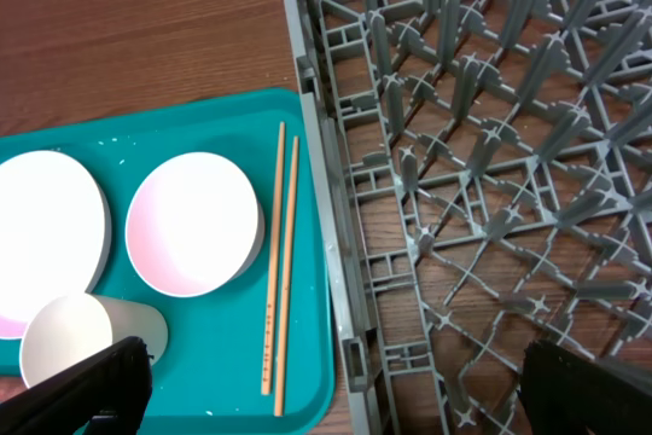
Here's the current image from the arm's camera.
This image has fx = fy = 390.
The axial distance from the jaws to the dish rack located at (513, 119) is 262 mm.
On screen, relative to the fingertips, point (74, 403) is lower.
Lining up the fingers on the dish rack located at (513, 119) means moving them 149 mm right and 9 mm up.
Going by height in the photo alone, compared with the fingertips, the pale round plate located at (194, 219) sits higher.
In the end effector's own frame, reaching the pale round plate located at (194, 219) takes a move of 130 mm left, 82 mm down and 254 mm forward.
